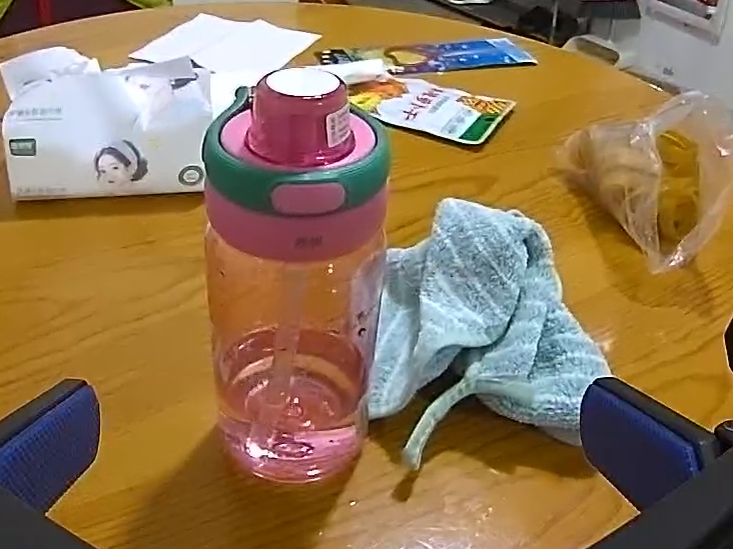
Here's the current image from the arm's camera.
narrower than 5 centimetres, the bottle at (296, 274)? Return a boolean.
false
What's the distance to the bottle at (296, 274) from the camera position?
26 centimetres from the camera.
